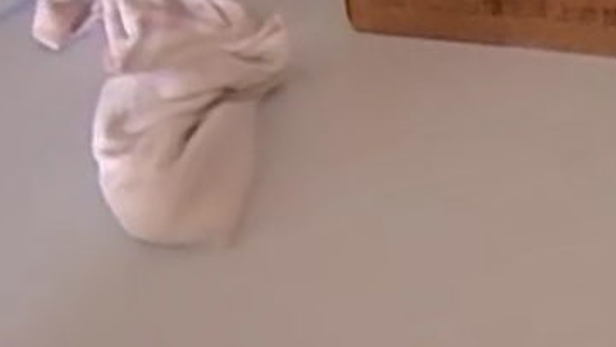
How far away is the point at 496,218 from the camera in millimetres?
589

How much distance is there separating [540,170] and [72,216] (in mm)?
224

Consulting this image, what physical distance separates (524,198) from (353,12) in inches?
5.21

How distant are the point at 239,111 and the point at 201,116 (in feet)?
0.065

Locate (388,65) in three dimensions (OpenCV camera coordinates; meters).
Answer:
(0.040, -0.054, 0.638)

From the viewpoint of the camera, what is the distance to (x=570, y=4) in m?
0.598

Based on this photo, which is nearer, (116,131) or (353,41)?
(116,131)

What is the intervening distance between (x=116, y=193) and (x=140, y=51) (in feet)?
0.370

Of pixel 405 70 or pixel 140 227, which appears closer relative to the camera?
pixel 140 227

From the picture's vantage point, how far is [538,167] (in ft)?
1.943

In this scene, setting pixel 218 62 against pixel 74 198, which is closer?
pixel 218 62

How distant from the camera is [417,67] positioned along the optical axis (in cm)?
63.5

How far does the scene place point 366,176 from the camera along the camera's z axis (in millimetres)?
610

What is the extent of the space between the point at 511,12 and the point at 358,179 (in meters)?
0.108

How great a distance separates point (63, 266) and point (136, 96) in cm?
9.8

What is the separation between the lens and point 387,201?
1.976 feet

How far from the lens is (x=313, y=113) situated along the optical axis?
632 mm

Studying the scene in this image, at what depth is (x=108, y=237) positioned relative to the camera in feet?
2.045

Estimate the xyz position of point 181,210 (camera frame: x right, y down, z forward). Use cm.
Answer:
(-5.2, 1.5, 54.7)

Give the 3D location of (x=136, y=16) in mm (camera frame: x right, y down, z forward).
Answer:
(-84, -78, 647)

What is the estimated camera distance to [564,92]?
0.606 m
